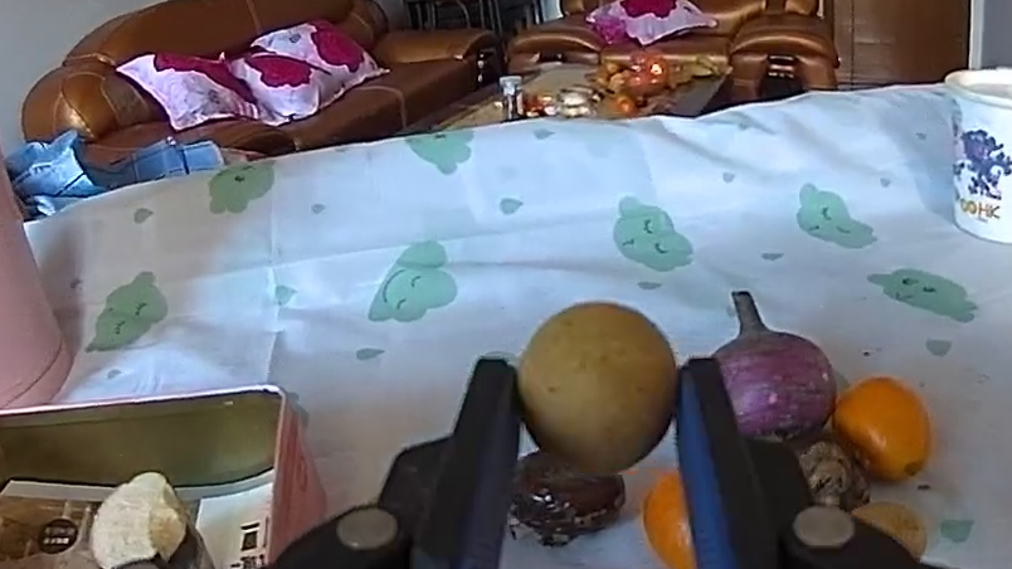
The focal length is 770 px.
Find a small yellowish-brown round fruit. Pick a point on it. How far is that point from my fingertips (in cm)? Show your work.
Where the fingertips would meet: at (595, 388), depth: about 13.1 cm
Small yellowish-brown round fruit: at (601, 363), depth: about 11.1 cm
Ahead = object depth - fingertip depth = 11.1 - 13.1 = -2.0 cm
Right of the fingertips: about 0.1 cm
Down from the fingertips: about -0.9 cm
Total distance = sqrt(ahead^2 + right^2 + down^2) = sqrt((-2.0)^2 + 0.1^2 + (-0.9)^2) = 2.2 cm
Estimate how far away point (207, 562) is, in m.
0.20
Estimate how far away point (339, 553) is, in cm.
7.2
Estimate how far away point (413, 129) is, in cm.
286.2
